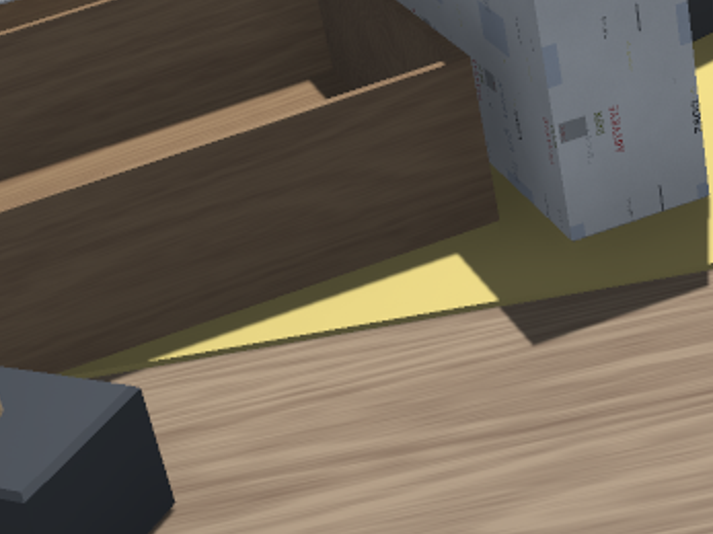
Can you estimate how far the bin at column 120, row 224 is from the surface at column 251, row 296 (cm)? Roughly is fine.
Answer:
About 6 cm
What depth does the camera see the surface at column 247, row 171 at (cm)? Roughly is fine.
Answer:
About 62 cm
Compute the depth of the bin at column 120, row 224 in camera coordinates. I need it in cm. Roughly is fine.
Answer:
About 62 cm
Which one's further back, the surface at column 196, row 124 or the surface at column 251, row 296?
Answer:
The surface at column 196, row 124
